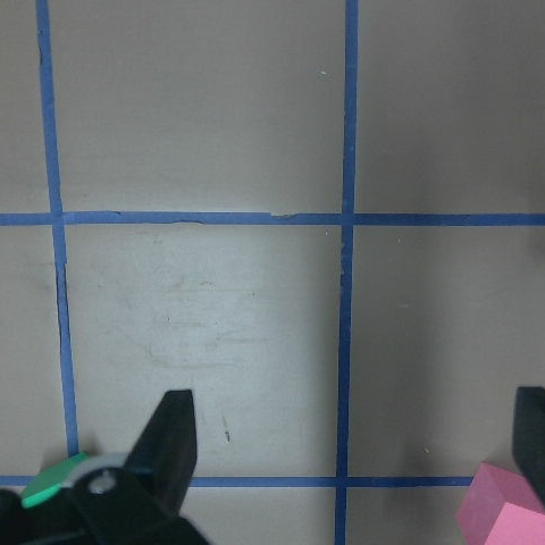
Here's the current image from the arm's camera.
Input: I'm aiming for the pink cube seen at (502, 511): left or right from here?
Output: right
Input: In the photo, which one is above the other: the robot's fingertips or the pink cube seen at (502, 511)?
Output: the robot's fingertips
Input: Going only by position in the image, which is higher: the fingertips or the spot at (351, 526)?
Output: the fingertips
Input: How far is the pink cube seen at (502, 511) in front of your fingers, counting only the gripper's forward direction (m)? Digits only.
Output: 0.229
